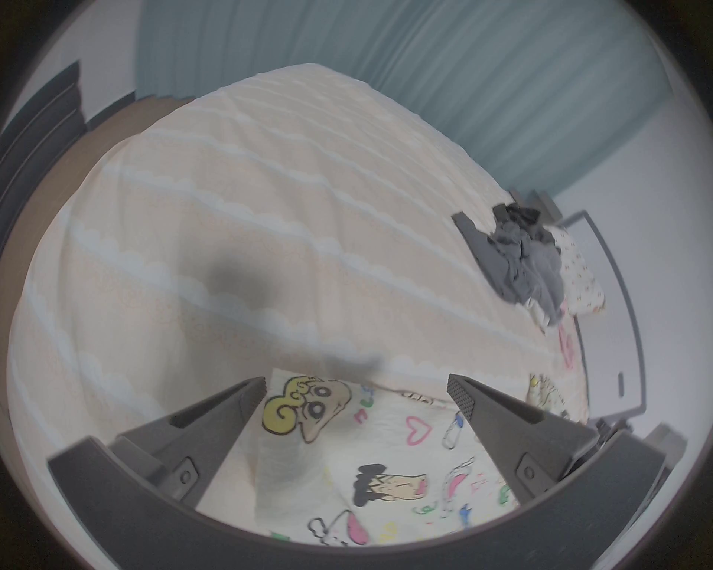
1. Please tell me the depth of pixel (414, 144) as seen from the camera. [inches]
16 inches from the camera.
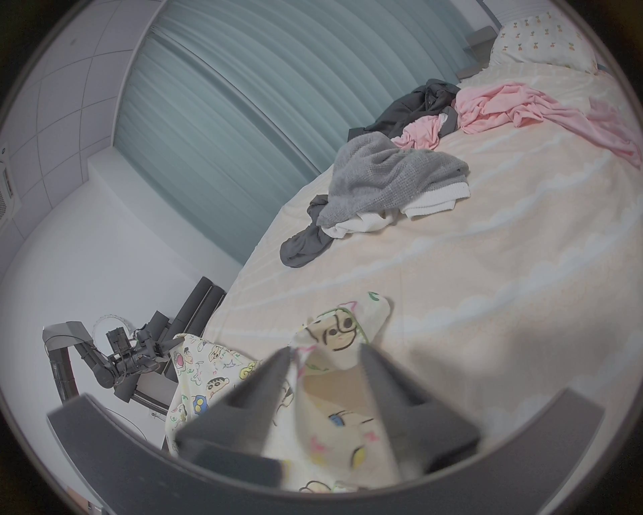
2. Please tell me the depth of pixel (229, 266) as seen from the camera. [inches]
86 inches from the camera.
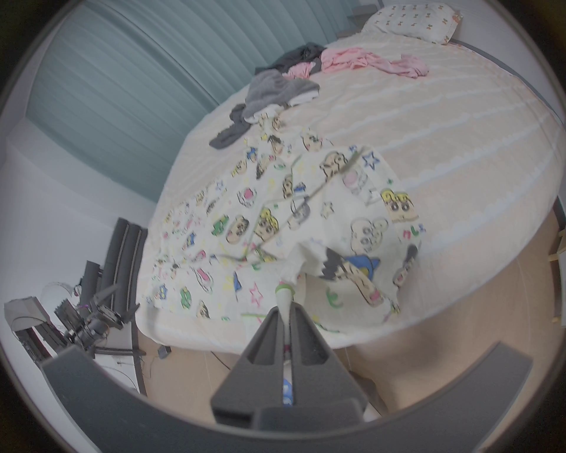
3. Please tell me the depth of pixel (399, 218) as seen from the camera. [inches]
5 inches from the camera.
